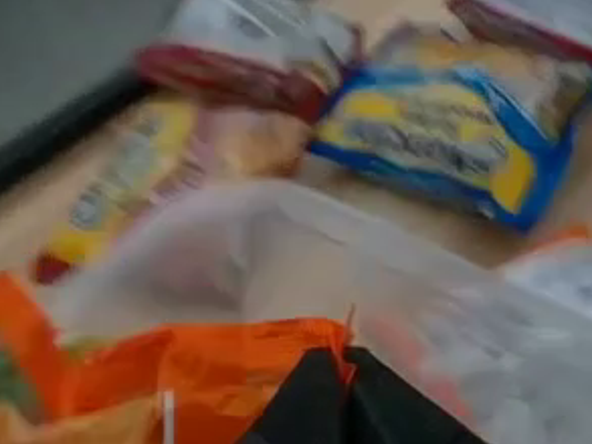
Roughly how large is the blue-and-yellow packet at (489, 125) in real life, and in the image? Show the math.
True size ≈ 13.0 cm
Endpoints: (352, 77), (569, 153)
Size in pixels = √((569 - 352)² + (153 - 77)²) = 230 px
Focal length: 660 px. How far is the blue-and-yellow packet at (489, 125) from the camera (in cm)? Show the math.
Distance from the camera = focal length × true size / size in pixels = 660 × 13.0 / 230 = 37.3 cm
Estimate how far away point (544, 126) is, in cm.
34.3
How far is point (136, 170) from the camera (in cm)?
36.5
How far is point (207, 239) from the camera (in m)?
0.33
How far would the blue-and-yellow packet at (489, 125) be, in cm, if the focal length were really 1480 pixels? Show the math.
Distance from the camera = focal length × true size / size in pixels = 1480 × 13.0 / 230 = 83.7 cm
